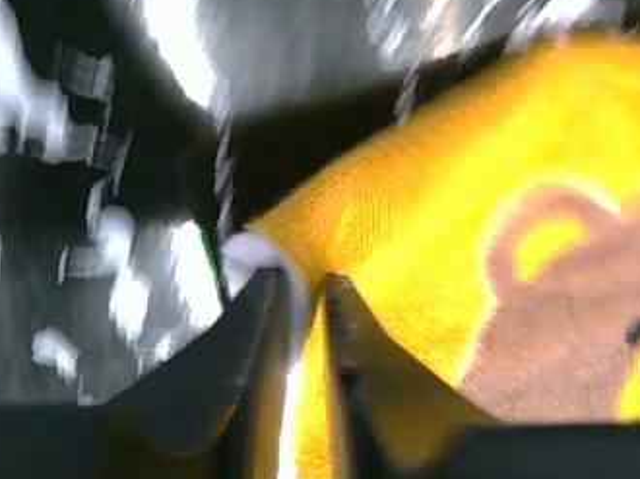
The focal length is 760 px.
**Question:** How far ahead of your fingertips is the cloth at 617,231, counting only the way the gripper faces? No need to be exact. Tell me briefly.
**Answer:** 3 centimetres in the pointing direction.

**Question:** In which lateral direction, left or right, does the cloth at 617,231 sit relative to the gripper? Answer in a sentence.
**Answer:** It's right for the cloth at 617,231.

